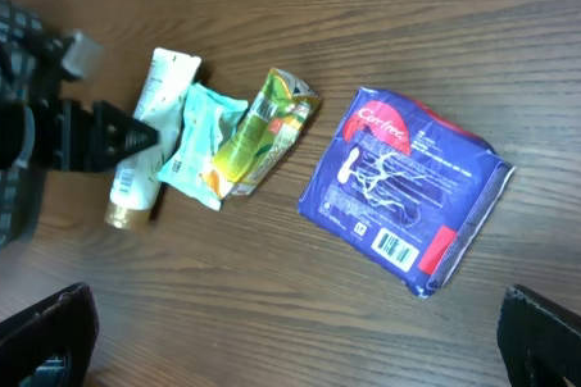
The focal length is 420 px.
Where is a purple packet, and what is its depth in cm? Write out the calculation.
Position in the image: (411, 176)
Endpoints: (330, 145), (476, 233)
Size in the image = sqrt((476 - 330)^2 + (233 - 145)^2) = 170 px
Real size ≈ 13.0 cm
Distance from the camera = focal length * real size / size in the image = 420 * 13.0 / 170 = 32.1 cm
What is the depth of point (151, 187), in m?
0.476
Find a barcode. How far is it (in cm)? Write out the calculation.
Position in the image: (391, 246)
Endpoints: (375, 237), (413, 262)
Size in the image = sqrt((413 - 375)^2 + (262 - 237)^2) = 45 px
Real size ≈ 3.2 cm
Distance from the camera = focal length * real size / size in the image = 420 * 3.2 / 45 = 29.9 cm
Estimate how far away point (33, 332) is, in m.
0.073
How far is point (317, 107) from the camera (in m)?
0.419
